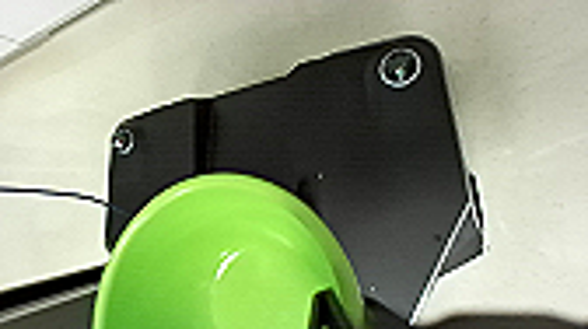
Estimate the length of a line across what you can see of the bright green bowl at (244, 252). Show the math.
True size: about 11.2 cm
Endpoints: (113, 252), (341, 252)
Apparent size = 341 - 113 = 228 px
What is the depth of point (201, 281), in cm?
17.5
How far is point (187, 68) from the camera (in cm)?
95.1
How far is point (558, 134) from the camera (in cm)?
60.2
